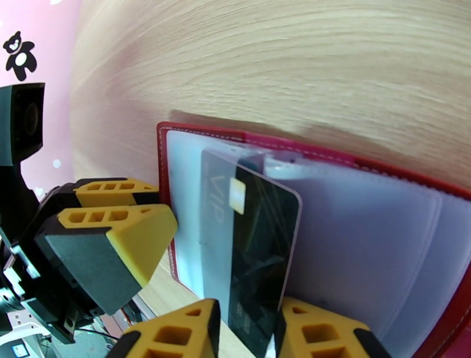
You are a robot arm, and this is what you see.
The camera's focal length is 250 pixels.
If the goal is to get the card holder at 365,224 nearer the photo's vertical midline, should I tap its left or right side?
(a) left
(b) right
(b)
If the card holder at 365,224 is the target, which direction of camera turn would worsen the aim, right or left?
(a) left
(b) right
(a)
